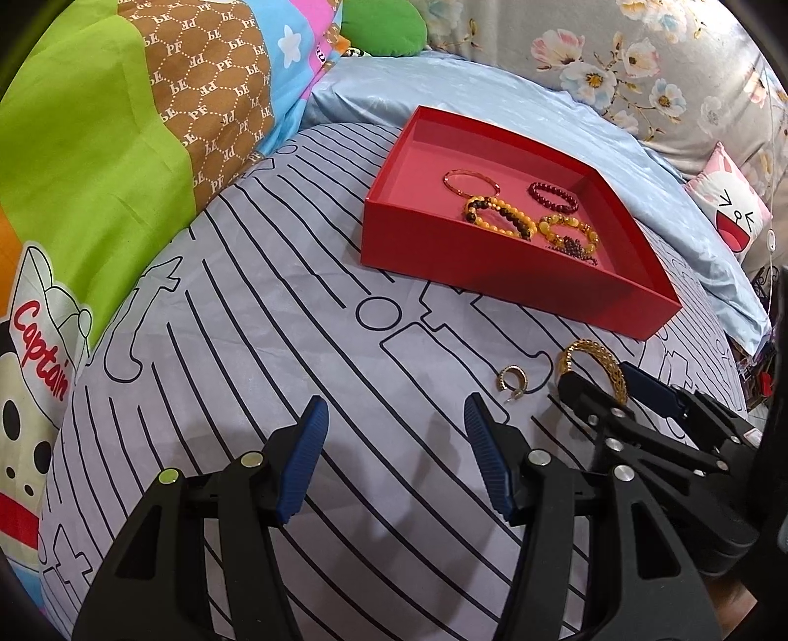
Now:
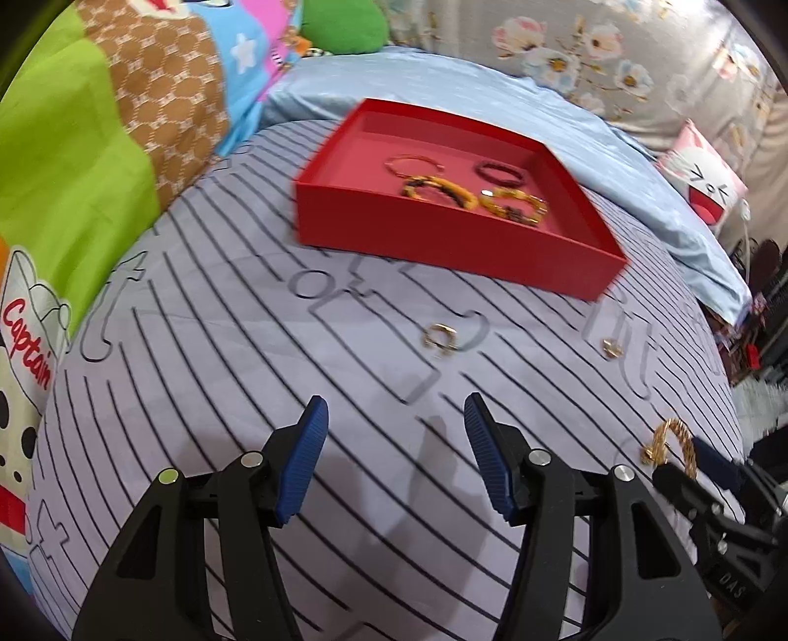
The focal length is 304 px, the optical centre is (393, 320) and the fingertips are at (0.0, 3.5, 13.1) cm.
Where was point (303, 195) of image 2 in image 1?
[370, 213]
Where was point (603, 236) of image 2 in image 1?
[657, 277]
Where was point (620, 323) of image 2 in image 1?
[662, 361]
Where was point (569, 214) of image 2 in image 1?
[621, 248]
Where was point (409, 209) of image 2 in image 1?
[475, 237]
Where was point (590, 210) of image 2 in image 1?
[646, 248]
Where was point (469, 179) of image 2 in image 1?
[524, 202]
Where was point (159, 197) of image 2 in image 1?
[197, 195]
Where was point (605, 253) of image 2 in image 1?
[661, 296]
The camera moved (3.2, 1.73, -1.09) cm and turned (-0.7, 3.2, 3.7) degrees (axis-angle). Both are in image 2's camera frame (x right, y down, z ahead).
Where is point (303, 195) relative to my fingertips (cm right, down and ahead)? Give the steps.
Same point in image 1: (370, 213)
Lens distortion: too large to triangulate
Depth by eye ≈ 16.4 cm
Right of the camera ≈ -5.3 cm
Down from the camera ≈ -7.4 cm
From the fingertips = (right, down, depth) - fingertips = (-5.3, -7.4, 16.4) - (0.0, 3.5, 13.1) = (-5.3, -10.9, 3.3) cm
Would the fingertips close on that exact spot? no
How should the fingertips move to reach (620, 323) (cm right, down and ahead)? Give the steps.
Same point in image 1: (662, 361)
Lens distortion: too large to triangulate
Depth by eye ≈ 21.1 cm
Right of the camera ≈ 19.8 cm
Down from the camera ≈ 0.3 cm
From the fingertips = (right, down, depth) - fingertips = (19.8, 0.3, 21.1) - (0.0, 3.5, 13.1) = (19.8, -3.2, 8.0) cm
Would the fingertips close on that exact spot? no
